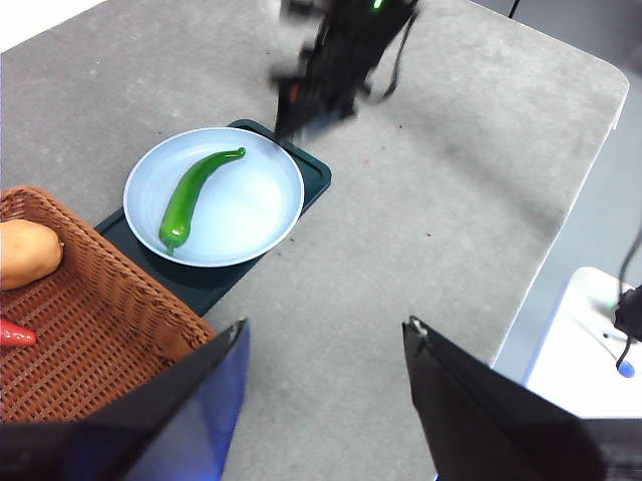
How far apart are the basket at pixel (110,328) and the plate at pixel (251,200) in real space, point to point (cm)? A rough figure will do. 21 cm.
Would you mind estimating how wide the plate is (cm)? A rough figure will do. 20 cm.
Give me the depth of the basket. (in cm) A rough figure will do. 44 cm.
Give the depth of the plate relative to the camera. (in cm) A rough figure will do. 55 cm.
